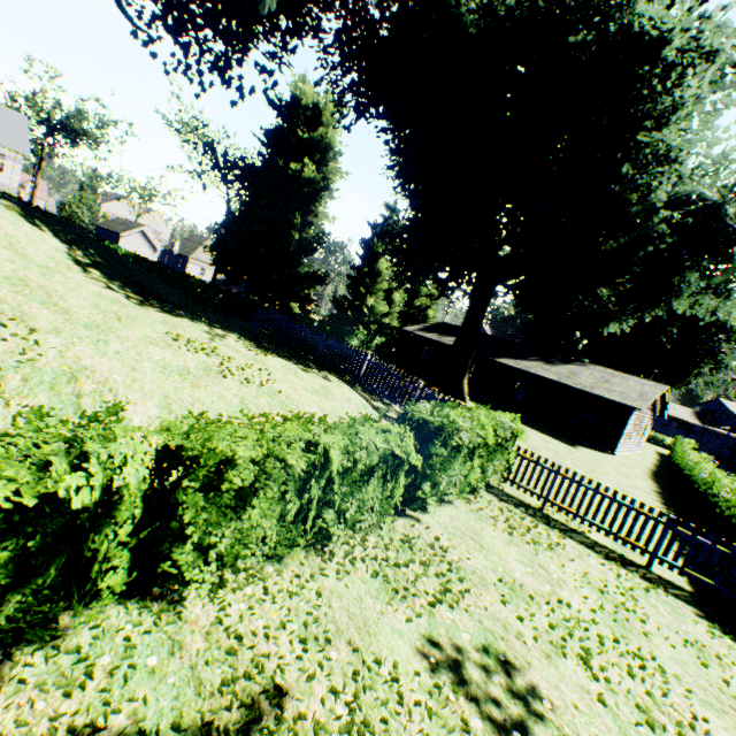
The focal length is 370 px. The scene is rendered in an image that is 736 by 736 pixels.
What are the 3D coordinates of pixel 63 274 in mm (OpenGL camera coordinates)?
(-8014, 2469, -9695)

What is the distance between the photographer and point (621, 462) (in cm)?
2334

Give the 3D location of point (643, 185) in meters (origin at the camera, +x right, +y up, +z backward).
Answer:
(11.37, 7.53, -15.20)

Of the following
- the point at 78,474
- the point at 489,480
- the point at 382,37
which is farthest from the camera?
the point at 382,37

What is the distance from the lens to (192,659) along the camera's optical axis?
342 cm

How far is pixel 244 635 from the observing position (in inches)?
150

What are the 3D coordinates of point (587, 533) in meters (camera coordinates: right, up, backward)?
(5.80, -4.37, -9.74)

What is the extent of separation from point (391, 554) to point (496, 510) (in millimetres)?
4341

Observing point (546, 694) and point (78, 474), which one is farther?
point (546, 694)

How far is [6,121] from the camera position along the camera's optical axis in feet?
128

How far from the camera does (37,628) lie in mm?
2945

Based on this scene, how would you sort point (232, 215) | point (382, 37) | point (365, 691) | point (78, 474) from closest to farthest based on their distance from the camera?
point (78, 474) → point (365, 691) → point (382, 37) → point (232, 215)

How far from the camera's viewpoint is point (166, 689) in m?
3.12

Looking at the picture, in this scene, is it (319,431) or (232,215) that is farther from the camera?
(232,215)

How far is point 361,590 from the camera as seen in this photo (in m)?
4.99

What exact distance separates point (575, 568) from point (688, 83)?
55.3ft

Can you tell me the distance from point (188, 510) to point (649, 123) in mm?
21359

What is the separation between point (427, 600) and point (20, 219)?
15489 mm

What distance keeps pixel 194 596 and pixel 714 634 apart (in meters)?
9.14

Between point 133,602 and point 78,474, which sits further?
point 133,602

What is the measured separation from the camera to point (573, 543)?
8.81 metres

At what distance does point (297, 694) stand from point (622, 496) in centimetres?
926

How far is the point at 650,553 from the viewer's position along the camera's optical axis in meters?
8.86
